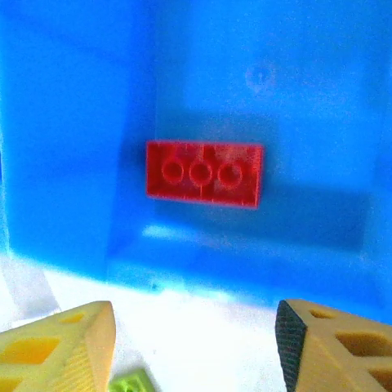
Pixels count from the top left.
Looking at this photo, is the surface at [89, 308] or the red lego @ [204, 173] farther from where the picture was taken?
The red lego @ [204, 173]
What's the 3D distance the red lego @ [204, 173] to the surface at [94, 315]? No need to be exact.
11 cm
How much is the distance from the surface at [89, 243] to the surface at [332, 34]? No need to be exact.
16 cm
